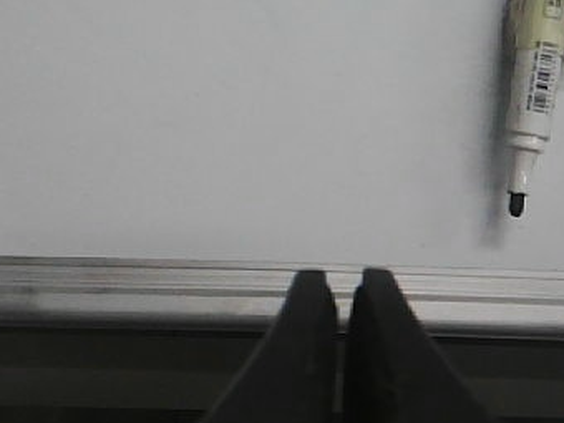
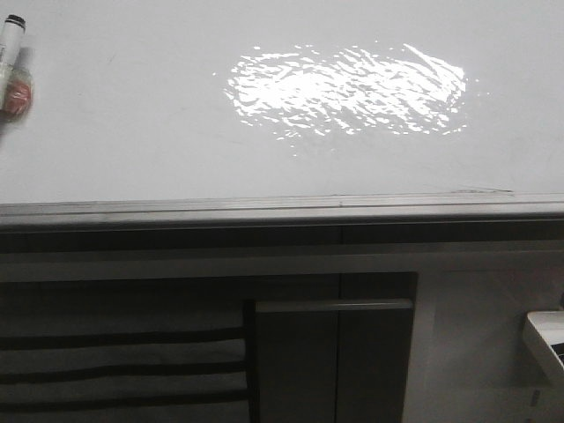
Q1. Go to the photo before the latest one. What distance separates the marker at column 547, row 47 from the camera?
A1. approx. 10.7 inches

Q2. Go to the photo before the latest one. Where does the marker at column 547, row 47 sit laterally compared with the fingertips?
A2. right 2.8 inches

